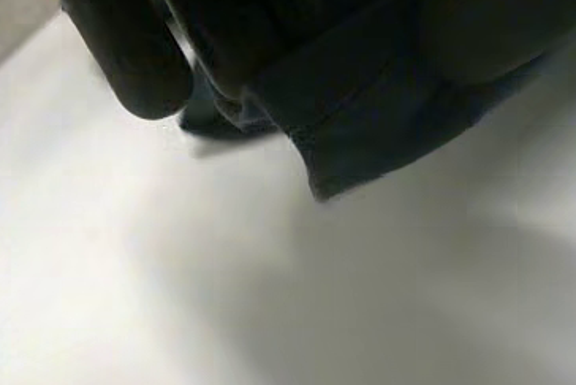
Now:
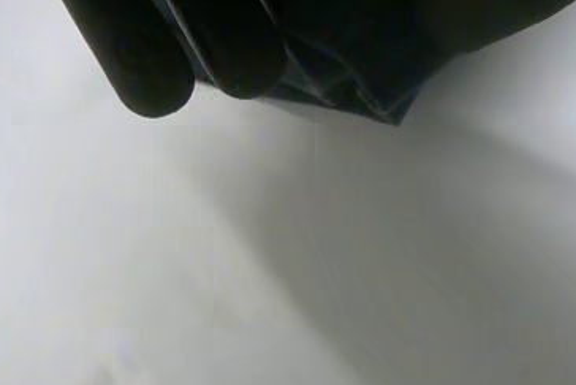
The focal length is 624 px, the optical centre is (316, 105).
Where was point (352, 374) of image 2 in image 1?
out of view
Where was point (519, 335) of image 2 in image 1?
out of view
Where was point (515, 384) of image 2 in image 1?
out of view
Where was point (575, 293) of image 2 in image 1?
out of view
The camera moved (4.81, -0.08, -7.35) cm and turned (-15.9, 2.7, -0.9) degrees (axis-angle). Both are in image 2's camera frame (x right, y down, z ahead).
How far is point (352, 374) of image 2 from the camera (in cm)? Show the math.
In image 1: out of view, so can't triangulate
Estimated depth ≈ 17.3 cm
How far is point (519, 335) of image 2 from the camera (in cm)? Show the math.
In image 1: out of view, so can't triangulate
Estimated depth ≈ 15.9 cm
